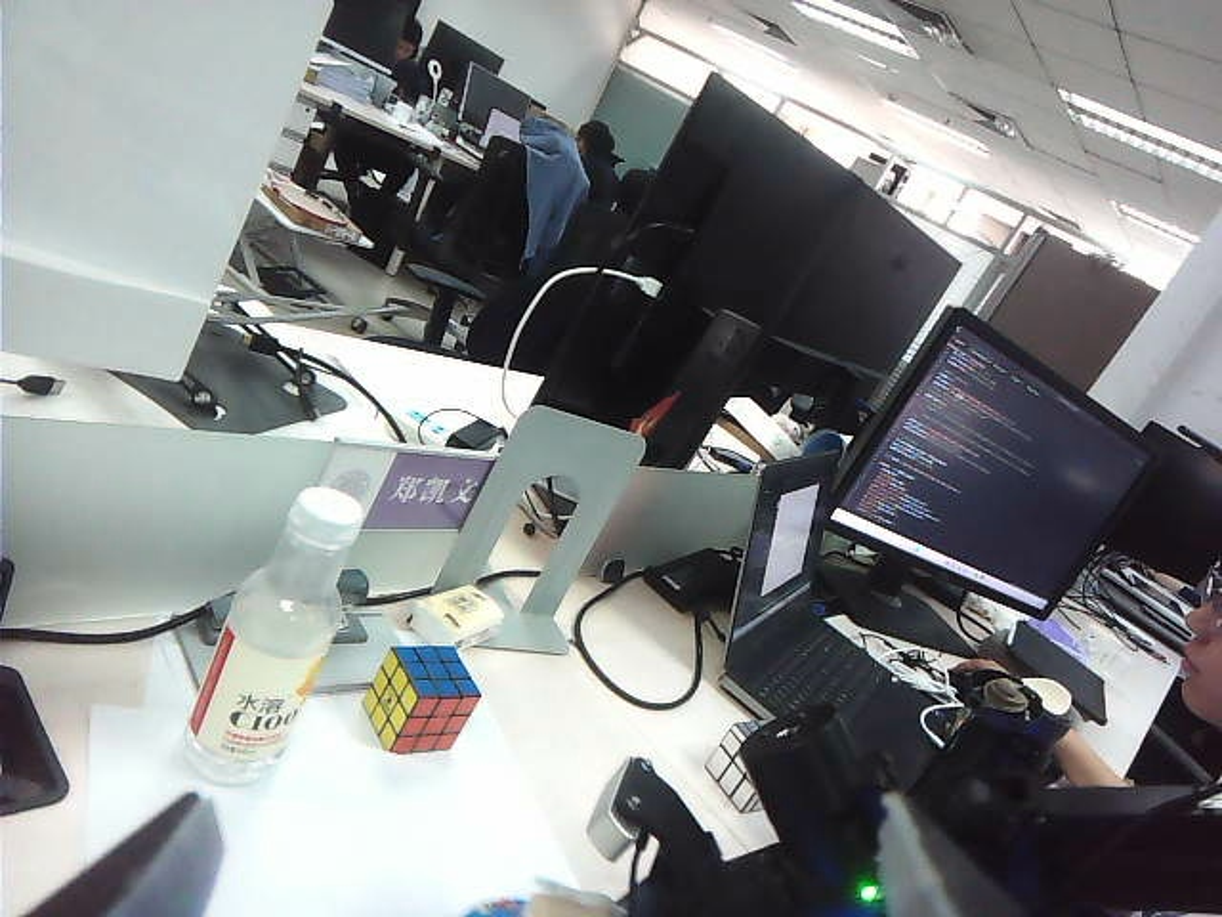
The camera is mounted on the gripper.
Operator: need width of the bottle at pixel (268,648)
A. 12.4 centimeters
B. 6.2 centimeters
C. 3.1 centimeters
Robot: B
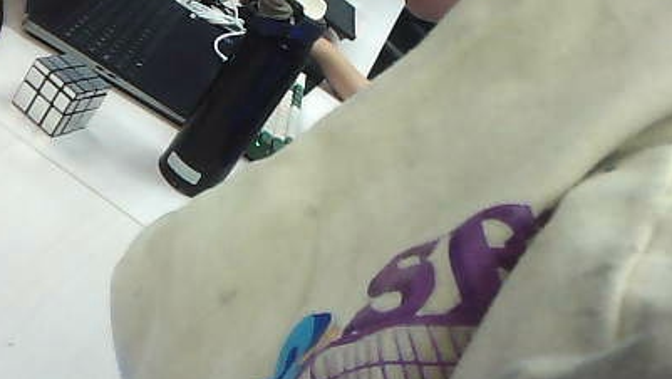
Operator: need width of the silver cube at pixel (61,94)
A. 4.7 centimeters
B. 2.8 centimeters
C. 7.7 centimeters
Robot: C
